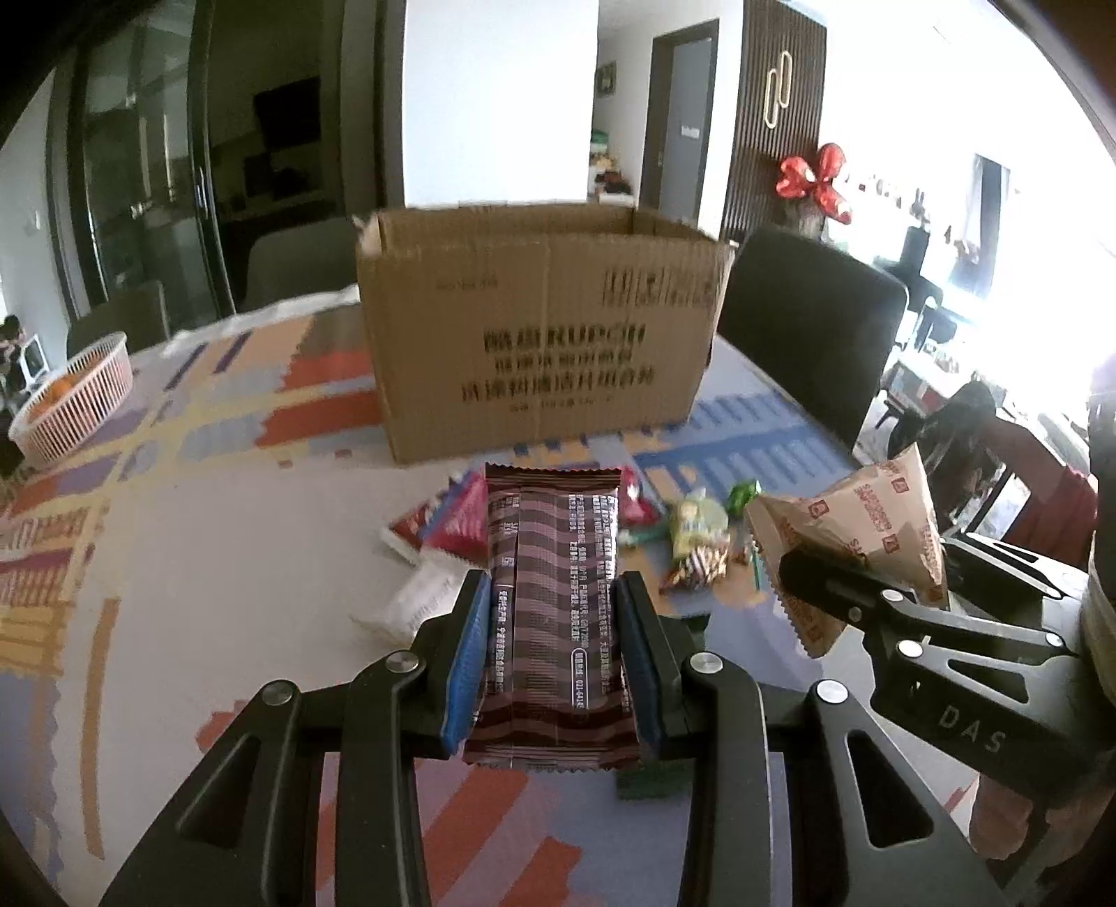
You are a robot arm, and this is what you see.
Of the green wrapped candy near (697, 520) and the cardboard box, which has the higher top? the cardboard box
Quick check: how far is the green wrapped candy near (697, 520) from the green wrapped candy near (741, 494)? about 4.0 centimeters
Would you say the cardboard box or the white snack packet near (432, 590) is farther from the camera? the cardboard box
